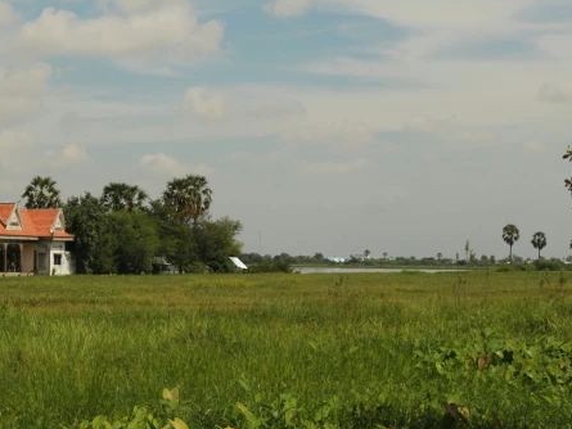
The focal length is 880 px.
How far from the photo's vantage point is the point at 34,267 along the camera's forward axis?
61.7 metres

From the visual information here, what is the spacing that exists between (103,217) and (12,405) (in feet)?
193

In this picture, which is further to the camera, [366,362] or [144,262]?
[144,262]

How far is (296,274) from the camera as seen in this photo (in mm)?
61229

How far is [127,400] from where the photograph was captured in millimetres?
7783

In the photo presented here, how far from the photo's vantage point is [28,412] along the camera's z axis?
7251 millimetres

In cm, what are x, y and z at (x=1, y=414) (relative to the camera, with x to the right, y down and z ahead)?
(-240, 169, 721)

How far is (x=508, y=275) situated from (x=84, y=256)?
31.5m

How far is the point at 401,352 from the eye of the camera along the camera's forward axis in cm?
1101

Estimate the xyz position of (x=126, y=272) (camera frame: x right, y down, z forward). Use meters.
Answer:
(-11.90, 4.36, 64.91)

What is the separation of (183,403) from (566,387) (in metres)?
4.25

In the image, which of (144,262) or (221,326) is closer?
(221,326)

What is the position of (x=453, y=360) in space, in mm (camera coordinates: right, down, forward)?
(1944, 1709, 10423)

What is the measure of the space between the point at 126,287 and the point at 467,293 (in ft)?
45.4

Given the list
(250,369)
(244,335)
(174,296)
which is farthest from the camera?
(174,296)

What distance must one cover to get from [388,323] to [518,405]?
274 inches

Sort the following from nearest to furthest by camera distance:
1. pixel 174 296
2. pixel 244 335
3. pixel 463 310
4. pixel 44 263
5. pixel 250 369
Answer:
pixel 250 369, pixel 244 335, pixel 463 310, pixel 174 296, pixel 44 263

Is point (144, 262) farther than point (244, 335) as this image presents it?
Yes

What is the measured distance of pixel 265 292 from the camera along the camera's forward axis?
102 feet

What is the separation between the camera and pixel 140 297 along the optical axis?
1036 inches

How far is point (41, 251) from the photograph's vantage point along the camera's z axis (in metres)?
62.1

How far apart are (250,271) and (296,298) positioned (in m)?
49.6

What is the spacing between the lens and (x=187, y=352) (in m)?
10.5
